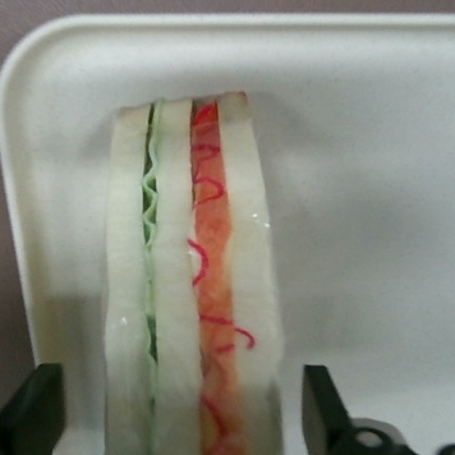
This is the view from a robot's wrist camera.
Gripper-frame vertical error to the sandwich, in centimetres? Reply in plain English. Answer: Move 3.2 cm up.
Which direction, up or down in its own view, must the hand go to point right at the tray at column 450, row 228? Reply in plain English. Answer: Up, as the camera sees it.
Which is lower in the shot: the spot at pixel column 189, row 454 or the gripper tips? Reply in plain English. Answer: The spot at pixel column 189, row 454 is lower in the shot.
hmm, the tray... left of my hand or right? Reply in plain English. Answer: From what I can see, right.
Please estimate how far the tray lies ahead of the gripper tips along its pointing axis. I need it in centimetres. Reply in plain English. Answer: 5.0 cm or so.
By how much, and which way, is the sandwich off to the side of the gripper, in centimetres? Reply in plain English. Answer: Should be 0.4 cm right.
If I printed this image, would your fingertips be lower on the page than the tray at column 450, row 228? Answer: Yes.
